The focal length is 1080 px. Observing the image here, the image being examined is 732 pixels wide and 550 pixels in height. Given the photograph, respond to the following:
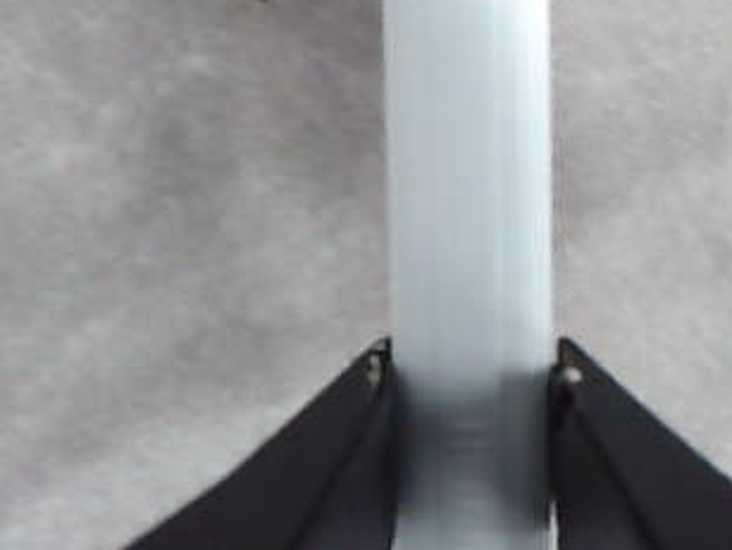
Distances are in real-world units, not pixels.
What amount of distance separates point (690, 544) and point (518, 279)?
37 millimetres

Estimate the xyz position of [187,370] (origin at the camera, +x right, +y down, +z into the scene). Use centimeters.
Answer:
(-3.7, 1.9, 23.4)

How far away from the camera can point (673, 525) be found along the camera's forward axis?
0.088 m

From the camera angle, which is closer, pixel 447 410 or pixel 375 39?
pixel 447 410

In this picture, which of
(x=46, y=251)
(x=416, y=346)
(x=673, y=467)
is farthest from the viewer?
(x=46, y=251)

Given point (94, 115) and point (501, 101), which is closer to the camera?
point (501, 101)

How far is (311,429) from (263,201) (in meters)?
0.133

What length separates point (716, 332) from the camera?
238mm

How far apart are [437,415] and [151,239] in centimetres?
13.0

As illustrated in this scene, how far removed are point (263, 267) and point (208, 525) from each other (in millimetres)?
146

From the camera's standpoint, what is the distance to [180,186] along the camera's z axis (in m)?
0.236

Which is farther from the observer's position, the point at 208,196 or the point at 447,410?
the point at 208,196

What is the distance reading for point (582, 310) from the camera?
0.778 ft

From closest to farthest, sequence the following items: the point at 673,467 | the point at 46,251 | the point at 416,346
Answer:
the point at 673,467, the point at 416,346, the point at 46,251

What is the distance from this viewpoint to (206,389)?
0.234 metres

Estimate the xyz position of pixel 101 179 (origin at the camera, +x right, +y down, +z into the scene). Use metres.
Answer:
(-0.056, -0.021, 0.236)

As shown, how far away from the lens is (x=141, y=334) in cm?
23.5

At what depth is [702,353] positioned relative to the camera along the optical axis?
237 mm

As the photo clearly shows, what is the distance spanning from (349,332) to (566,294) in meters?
0.048

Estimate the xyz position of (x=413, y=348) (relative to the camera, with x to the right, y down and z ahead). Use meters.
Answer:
(0.005, 0.008, 0.118)

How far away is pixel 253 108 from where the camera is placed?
0.780ft

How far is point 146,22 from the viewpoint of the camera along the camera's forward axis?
238 millimetres

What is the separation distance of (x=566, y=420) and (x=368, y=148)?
0.134 m
